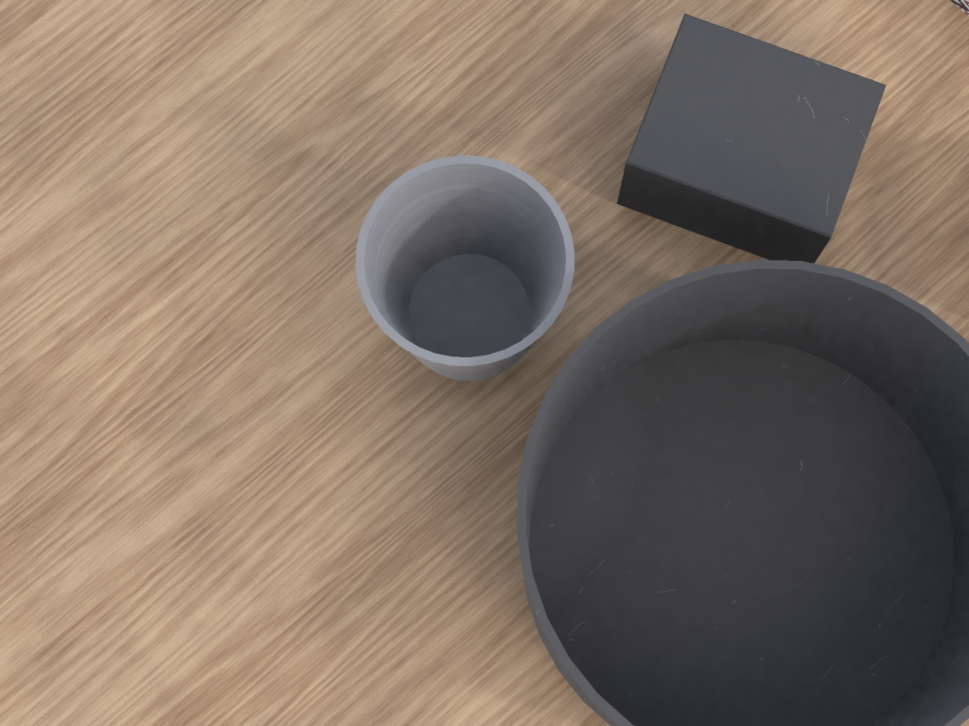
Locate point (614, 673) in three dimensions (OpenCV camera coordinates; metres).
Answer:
(0.048, 0.114, 0.608)

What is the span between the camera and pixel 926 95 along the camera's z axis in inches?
26.02

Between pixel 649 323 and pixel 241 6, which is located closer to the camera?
pixel 649 323

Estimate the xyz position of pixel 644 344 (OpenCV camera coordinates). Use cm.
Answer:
(5.9, -0.7, 60.7)

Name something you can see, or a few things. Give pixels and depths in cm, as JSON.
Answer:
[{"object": "cup", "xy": [465, 264], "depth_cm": 64.3}]

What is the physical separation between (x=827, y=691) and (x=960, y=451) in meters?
0.10

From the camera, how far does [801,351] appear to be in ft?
2.08

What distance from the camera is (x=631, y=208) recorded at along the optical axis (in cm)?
65.0

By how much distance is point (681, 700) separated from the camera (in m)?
0.61

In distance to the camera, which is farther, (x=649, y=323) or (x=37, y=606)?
(x=37, y=606)

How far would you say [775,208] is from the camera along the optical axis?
60.0 cm

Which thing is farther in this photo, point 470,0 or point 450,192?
point 470,0

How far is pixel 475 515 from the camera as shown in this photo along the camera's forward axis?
0.63 meters

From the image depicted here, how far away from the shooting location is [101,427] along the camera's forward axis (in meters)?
0.64

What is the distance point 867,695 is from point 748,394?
0.12 meters

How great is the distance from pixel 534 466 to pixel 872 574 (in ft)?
0.48

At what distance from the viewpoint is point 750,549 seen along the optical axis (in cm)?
61.8

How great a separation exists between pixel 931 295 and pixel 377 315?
22.5 centimetres
